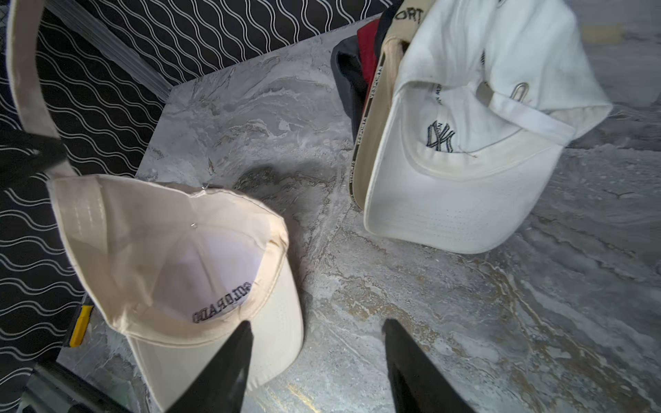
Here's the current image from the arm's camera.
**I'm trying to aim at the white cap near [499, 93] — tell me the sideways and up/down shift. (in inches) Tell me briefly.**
7.3 inches right and 2.9 inches up, roughly.

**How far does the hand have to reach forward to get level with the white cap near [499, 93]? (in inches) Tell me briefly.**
Something like 7.9 inches.

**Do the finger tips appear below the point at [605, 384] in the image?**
No.

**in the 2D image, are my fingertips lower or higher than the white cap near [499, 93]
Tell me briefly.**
In the 2D image, the fingertips appear lower than the white cap near [499, 93].

